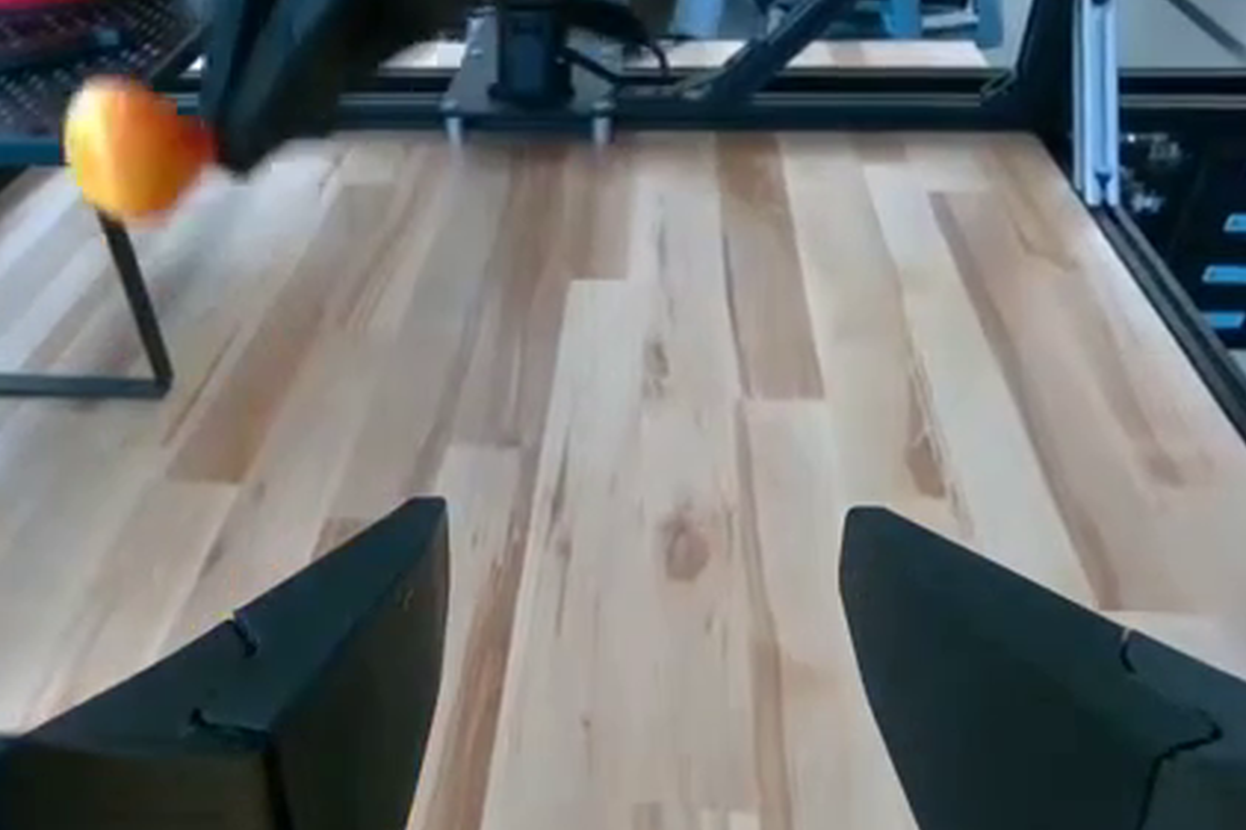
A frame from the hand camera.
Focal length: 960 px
Is the orange fruit at (137, 149) wider than 6 cm in width? Return a boolean. -> False
To sit in the horizontal centre of the image, should the orange fruit at (137, 149) move right or left? -> right
